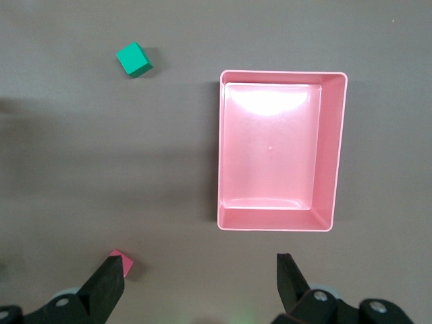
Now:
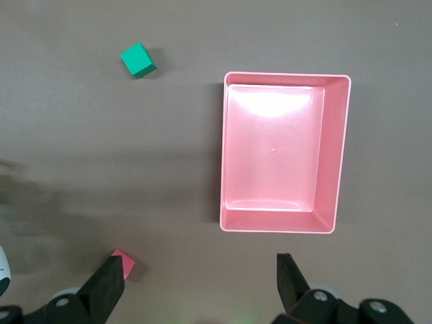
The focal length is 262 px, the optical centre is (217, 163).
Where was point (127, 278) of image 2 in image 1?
[126, 278]
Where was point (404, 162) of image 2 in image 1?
[402, 159]
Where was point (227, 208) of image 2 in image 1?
[224, 206]
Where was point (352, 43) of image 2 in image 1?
[349, 40]
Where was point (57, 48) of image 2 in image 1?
[52, 48]
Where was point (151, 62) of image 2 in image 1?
[147, 61]
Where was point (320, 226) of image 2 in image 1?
[318, 224]
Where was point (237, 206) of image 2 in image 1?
[235, 204]
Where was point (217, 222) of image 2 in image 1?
[214, 221]
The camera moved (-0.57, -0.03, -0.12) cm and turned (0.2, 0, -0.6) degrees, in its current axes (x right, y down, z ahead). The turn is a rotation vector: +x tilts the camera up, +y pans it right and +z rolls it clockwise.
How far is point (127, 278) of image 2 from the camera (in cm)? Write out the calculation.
Match in image 1: (126, 278)
Lens distortion: small
With the camera's turn undone = (126, 278) rotated by (-0.2, 0, 0.6) degrees = (125, 278)
Disparity in x = 125 - 127 = -2 px, too small to triangulate
Depth: about 68.3 cm
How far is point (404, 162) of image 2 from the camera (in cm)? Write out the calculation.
Match in image 1: (402, 159)
Lens distortion: small
With the camera's turn undone = (402, 159) rotated by (-0.2, 0, 0.6) degrees = (402, 162)
Disparity in x = 402 - 404 = -2 px, too small to triangulate
Depth: about 61.3 cm
